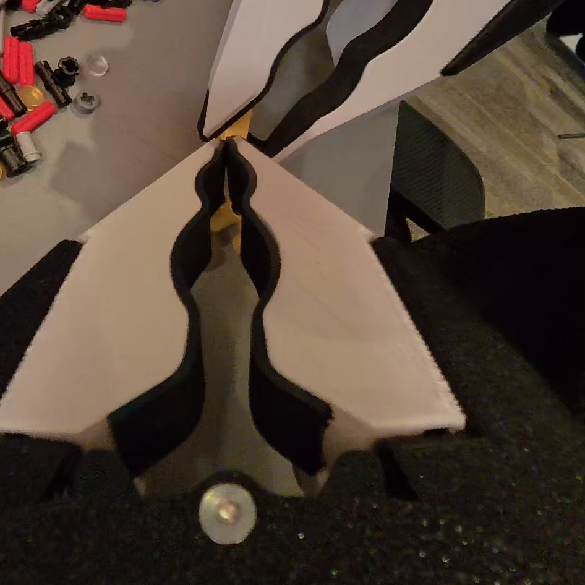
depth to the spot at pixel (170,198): 10.3 centimetres
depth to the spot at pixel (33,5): 14.4 centimetres
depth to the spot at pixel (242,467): 16.7 centimetres
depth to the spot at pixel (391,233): 37.0 centimetres
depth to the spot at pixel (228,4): 20.9 centimetres
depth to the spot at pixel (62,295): 8.0 centimetres
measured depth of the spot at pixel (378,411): 7.2 centimetres
